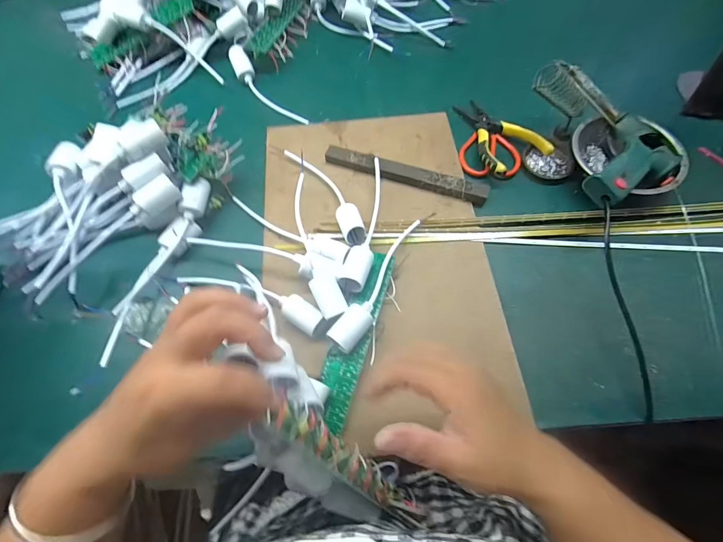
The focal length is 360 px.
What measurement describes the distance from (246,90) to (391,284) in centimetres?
38.9

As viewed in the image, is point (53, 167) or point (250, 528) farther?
point (53, 167)

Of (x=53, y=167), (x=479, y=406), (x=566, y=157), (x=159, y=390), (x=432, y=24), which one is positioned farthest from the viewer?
(x=432, y=24)

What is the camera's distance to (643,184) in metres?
0.414

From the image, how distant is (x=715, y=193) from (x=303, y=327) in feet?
1.826

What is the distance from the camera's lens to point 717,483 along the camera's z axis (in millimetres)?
988

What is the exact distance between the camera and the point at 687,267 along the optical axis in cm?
37.0

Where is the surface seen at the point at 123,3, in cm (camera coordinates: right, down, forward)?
(-36.7, -41.3, 54.7)

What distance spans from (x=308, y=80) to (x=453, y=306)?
41.5 cm

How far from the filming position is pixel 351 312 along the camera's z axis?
13.94 inches

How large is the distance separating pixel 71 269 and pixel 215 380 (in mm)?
321

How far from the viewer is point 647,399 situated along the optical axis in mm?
331

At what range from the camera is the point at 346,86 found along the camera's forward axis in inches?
21.64

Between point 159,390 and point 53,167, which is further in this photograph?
point 53,167

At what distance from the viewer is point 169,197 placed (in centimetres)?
40.5

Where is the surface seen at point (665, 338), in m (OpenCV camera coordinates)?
(0.307, 0.068, 0.358)

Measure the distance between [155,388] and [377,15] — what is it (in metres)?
0.644

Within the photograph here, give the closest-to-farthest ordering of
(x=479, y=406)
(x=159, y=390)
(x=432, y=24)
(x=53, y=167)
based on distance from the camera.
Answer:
(x=159, y=390) < (x=479, y=406) < (x=53, y=167) < (x=432, y=24)

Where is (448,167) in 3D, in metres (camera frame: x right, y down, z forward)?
(0.116, -0.137, 0.470)

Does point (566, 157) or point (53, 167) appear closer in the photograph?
point (53, 167)

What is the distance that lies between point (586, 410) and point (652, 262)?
182 mm

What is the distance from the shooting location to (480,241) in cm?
42.3

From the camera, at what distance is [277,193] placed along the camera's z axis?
458 mm
